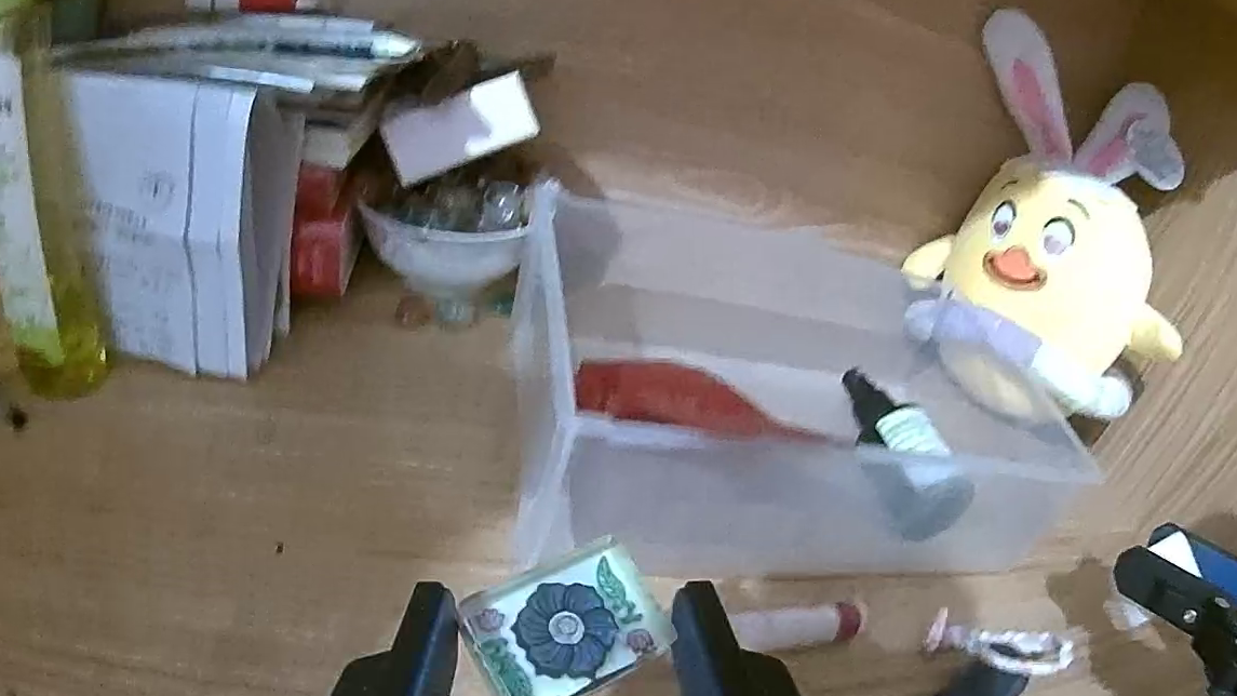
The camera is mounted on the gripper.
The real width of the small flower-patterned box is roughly three centimetres.
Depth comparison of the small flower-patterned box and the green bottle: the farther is the green bottle.
